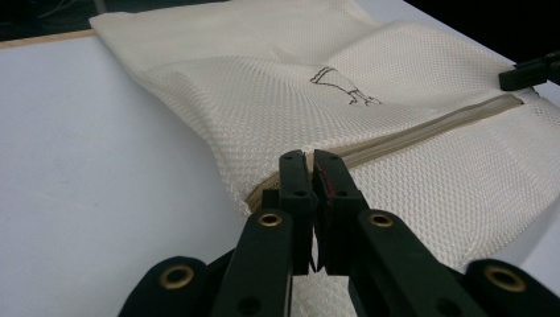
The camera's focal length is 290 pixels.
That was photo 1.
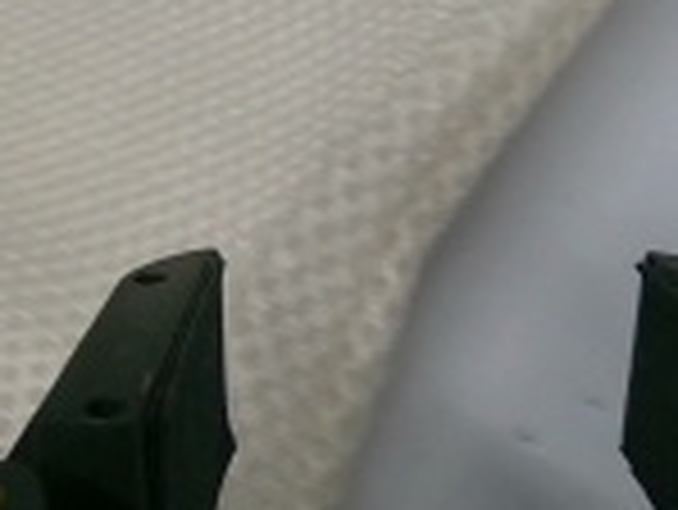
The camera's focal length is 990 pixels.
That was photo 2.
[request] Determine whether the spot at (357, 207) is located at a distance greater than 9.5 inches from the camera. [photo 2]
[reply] No.
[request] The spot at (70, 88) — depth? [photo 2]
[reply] Looks like 6.7 inches.
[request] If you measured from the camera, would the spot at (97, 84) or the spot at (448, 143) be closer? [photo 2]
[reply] The spot at (448, 143) is closer to the camera.
